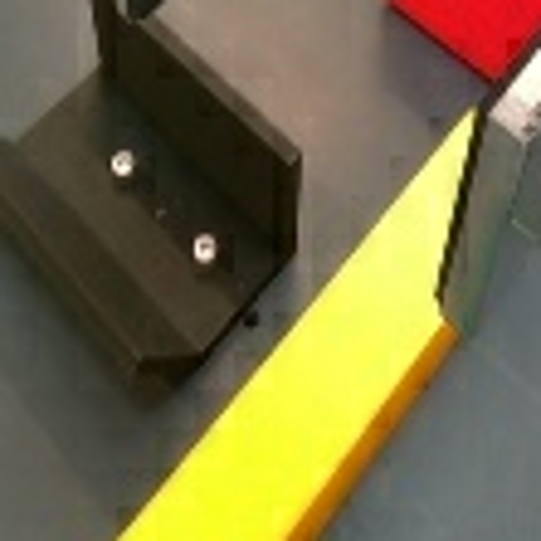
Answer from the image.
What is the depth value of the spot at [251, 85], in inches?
14.4 inches
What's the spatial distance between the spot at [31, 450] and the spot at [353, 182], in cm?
16.1 centimetres
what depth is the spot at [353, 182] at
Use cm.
34.1 centimetres
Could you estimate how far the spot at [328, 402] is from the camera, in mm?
254 millimetres
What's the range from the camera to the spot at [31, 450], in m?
0.285 metres
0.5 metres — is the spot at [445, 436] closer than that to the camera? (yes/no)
yes
